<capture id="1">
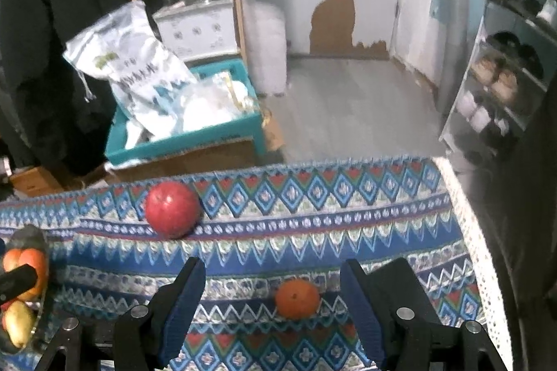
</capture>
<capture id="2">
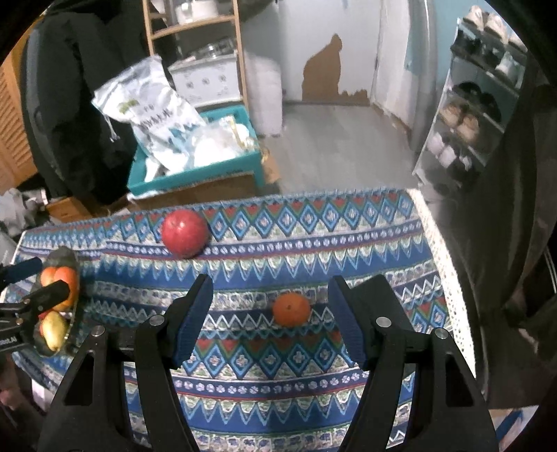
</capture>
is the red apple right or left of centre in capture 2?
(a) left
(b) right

a

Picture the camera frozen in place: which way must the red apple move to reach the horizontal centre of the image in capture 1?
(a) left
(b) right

b

